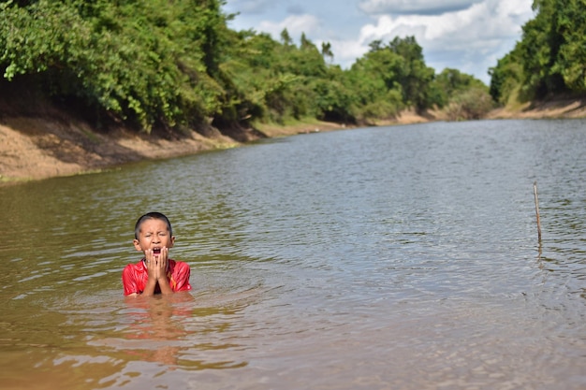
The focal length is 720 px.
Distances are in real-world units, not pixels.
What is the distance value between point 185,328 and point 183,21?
160ft

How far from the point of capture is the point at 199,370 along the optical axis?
4.91 m

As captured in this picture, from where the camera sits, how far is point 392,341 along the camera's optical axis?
213 inches

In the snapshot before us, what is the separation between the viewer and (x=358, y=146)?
40719mm

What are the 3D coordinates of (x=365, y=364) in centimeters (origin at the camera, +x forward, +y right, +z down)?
(493, 50, 117)

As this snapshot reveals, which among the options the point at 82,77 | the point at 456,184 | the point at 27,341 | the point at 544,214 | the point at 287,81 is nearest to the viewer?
the point at 27,341

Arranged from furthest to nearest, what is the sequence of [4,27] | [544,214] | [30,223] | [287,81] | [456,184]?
[287,81], [4,27], [456,184], [30,223], [544,214]

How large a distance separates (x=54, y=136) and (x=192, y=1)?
28322 millimetres

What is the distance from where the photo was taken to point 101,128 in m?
35.7

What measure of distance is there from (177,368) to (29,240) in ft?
24.8

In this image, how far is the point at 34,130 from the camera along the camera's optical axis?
28719 mm

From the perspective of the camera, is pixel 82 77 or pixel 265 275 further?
pixel 82 77

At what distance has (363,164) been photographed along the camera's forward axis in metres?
25.8

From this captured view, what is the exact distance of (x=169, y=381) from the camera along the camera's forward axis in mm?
4727

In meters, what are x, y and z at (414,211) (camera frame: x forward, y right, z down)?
(12.90, 2.19, 0.30)

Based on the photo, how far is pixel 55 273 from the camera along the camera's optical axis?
29.6 ft

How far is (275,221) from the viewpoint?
12711 mm

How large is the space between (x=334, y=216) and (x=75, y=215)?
18.1 ft

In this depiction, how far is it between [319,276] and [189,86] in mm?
39607

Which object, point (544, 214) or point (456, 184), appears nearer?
point (544, 214)

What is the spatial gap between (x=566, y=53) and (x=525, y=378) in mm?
69129

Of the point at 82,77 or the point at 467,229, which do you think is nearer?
the point at 467,229

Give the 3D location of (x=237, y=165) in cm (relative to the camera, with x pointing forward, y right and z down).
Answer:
(2830, -220, -118)
